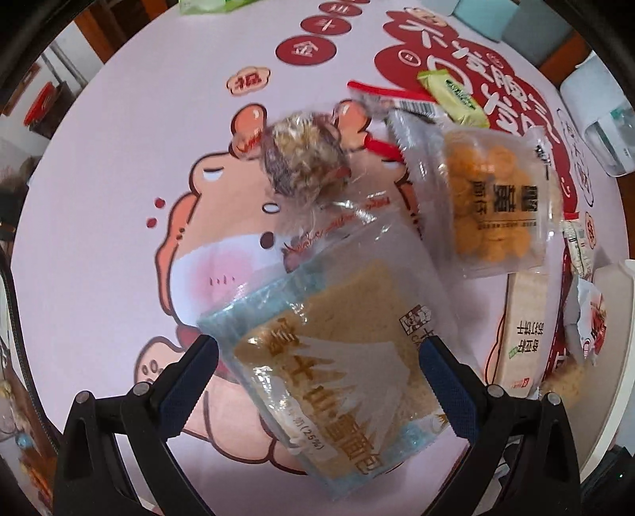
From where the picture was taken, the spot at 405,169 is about 15.1 cm away.
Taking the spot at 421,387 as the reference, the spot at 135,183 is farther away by 2.8 cm.
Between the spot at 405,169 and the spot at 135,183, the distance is 19.7 cm.
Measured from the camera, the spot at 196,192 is 14.0 cm away.
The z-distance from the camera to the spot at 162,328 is 13.1 cm.
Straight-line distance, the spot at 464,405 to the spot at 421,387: 5.2 cm.
